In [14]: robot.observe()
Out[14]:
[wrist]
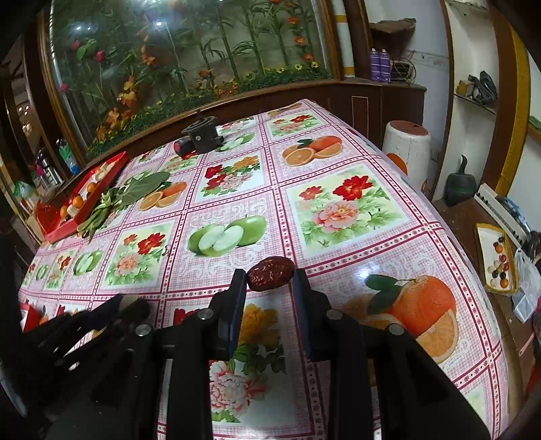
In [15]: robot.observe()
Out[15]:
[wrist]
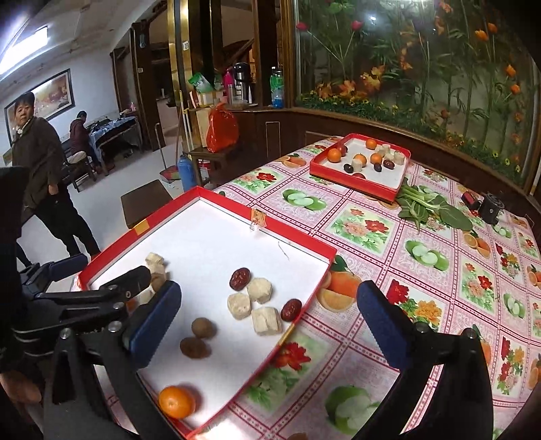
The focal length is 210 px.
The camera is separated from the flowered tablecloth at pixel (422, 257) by 23.5 cm.
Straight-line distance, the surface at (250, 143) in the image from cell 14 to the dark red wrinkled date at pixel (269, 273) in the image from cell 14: 27.8 cm.
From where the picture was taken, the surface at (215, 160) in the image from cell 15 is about 130.7 cm away.
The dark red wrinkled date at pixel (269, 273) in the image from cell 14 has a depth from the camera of 11.4 cm.
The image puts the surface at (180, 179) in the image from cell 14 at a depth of 30.7 cm.
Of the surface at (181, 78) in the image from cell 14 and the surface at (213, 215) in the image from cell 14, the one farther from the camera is the surface at (181, 78) in the image from cell 14.
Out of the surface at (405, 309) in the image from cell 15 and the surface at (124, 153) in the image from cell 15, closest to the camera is the surface at (405, 309) in the image from cell 15.
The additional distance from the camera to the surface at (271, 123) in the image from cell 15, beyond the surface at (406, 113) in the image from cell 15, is 42.4 cm.
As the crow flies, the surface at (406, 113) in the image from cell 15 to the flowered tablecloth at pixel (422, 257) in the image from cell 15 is 106.3 cm.
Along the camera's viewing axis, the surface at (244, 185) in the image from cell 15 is 38.1 cm out.
